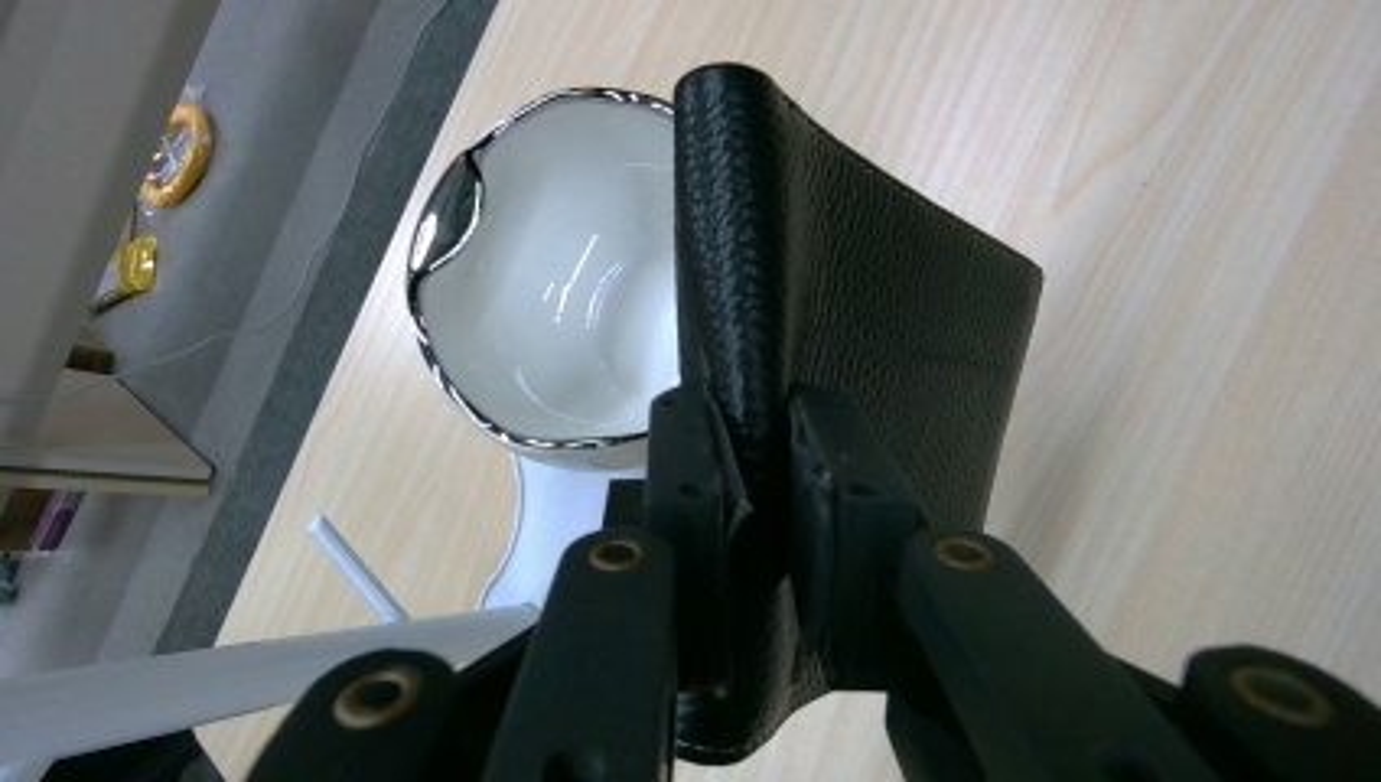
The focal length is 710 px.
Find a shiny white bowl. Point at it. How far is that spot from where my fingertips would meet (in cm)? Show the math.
Where the fingertips would meet: at (750, 436), depth ≈ 11.4 cm
Shiny white bowl: at (539, 268), depth ≈ 28.8 cm
Ahead = object depth - fingertip depth = 28.8 - 11.4 = 17.4 cm
Right of the fingertips ≈ -7.1 cm
Down from the fingertips ≈ -5.7 cm
Total distance = √(ahead² + right² + down²) = √(17.4² + (-7.1)² + (-5.7)²) = 19.6 cm
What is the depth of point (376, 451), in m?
0.40
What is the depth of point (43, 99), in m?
1.05
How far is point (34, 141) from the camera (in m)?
1.07
